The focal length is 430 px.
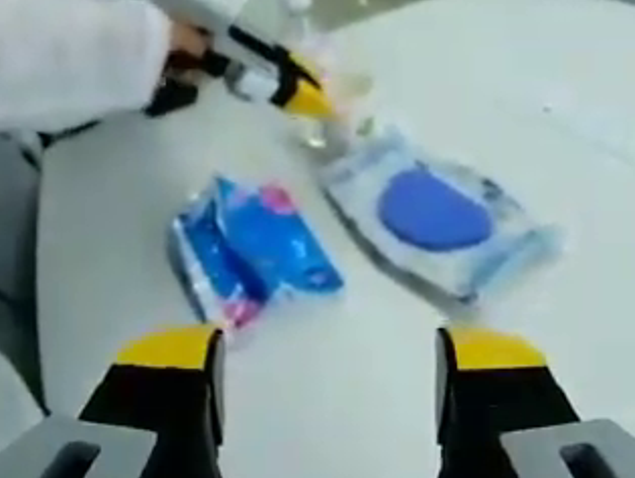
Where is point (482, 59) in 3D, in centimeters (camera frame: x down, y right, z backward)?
(-26.0, 25.2, -56.9)

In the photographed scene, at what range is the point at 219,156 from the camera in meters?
0.504

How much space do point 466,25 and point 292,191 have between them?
0.528 m

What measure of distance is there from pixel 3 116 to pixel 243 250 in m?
0.207

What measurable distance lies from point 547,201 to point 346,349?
218 mm

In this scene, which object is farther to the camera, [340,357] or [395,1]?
[395,1]

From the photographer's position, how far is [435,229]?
334mm

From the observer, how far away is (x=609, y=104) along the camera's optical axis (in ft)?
1.385

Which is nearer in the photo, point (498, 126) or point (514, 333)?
point (514, 333)

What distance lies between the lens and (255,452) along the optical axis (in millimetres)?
245

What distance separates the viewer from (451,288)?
285 mm

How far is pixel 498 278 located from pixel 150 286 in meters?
0.284

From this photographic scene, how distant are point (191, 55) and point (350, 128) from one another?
173mm

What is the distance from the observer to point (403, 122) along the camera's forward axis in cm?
48.3

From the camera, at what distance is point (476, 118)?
1.510ft

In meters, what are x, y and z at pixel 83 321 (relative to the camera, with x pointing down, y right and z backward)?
(0.084, -0.207, -0.342)

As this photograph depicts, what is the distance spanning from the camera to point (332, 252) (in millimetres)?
358

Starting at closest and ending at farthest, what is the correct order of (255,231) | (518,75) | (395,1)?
(255,231), (518,75), (395,1)

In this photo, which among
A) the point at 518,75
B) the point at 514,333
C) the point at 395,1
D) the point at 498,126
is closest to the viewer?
the point at 514,333

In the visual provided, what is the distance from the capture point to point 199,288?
12.71 inches

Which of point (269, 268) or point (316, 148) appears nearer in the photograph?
point (269, 268)

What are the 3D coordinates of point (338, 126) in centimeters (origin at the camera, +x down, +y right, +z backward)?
(-10.7, 2.1, -39.9)

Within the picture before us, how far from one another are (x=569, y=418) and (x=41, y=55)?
31.3 cm
